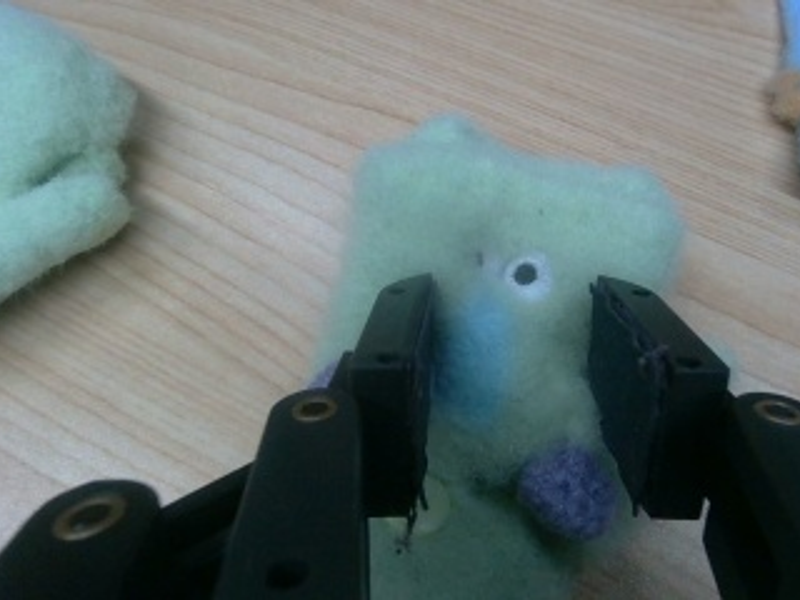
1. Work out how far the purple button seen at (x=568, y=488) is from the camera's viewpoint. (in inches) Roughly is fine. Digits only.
3
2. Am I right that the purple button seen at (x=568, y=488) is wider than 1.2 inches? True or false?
False.
